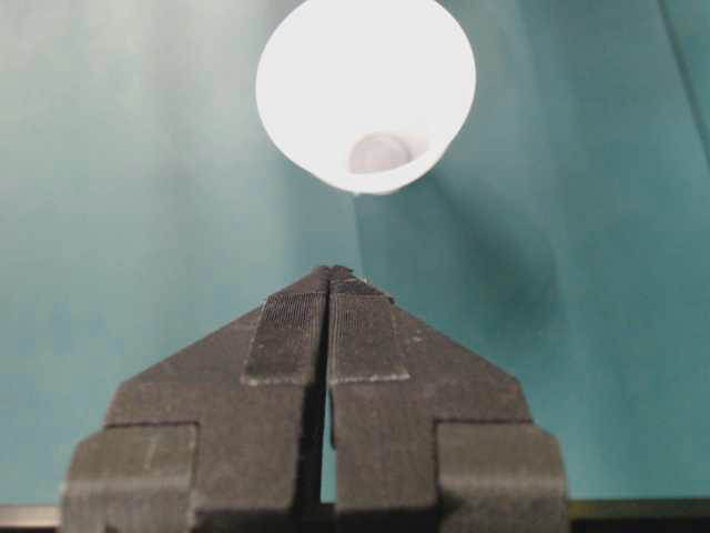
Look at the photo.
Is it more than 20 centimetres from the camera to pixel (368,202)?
Yes.
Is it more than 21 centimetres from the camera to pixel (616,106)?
Yes.
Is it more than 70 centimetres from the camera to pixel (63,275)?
No.
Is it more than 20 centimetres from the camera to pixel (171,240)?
Yes.
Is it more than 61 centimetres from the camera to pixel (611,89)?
No.
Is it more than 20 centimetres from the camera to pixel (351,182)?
Yes.
